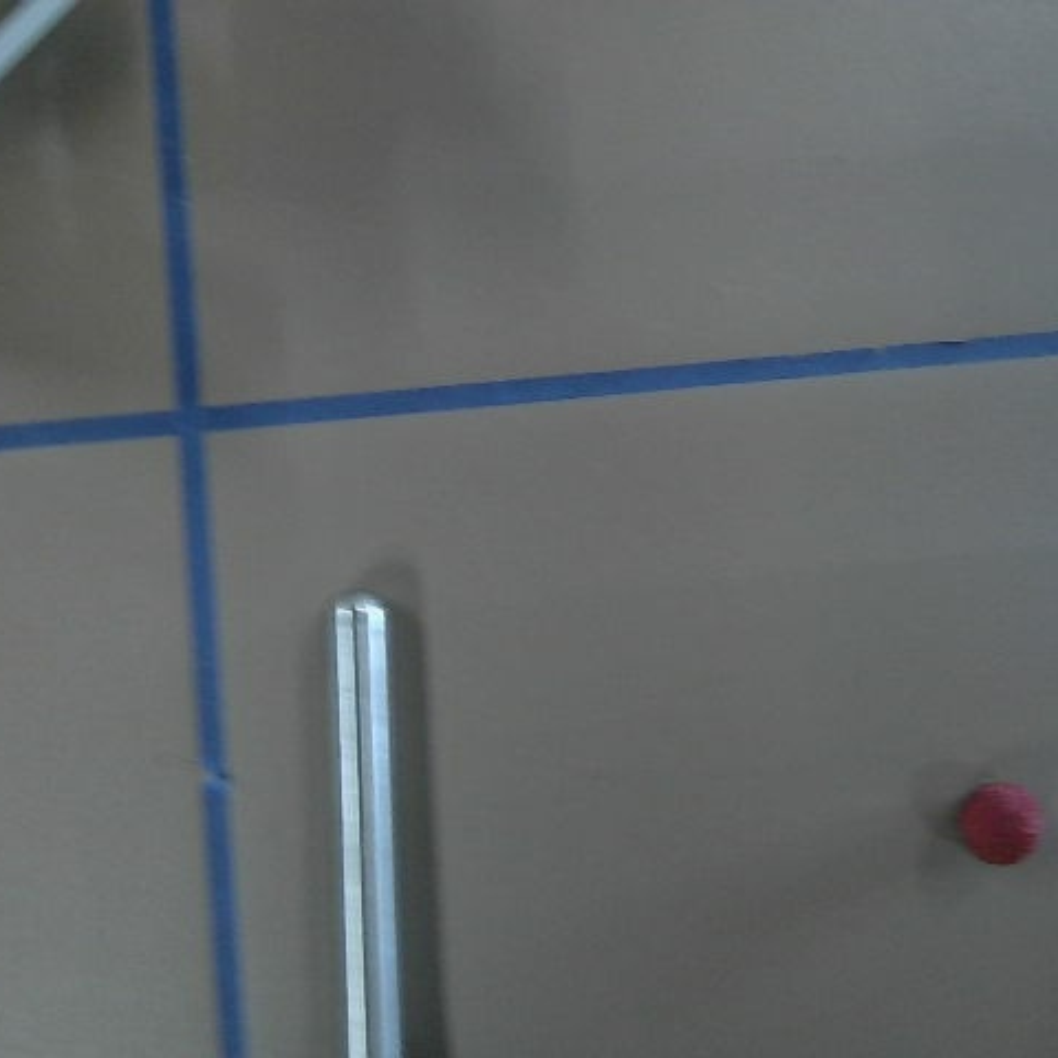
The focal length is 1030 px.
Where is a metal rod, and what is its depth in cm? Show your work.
Pixel: (362, 704)
Opposite edges: (341, 827), (394, 825)
Span in pixels = √((394 - 341)² + (827 - 825)²) = 53 px
Physical span ≈ 2.0 cm
Distance = focal length × physical span / span in pixels = 1030 × 2.0 / 53 = 38.9 cm
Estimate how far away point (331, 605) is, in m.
0.392
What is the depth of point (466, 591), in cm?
39.5
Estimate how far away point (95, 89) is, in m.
0.391
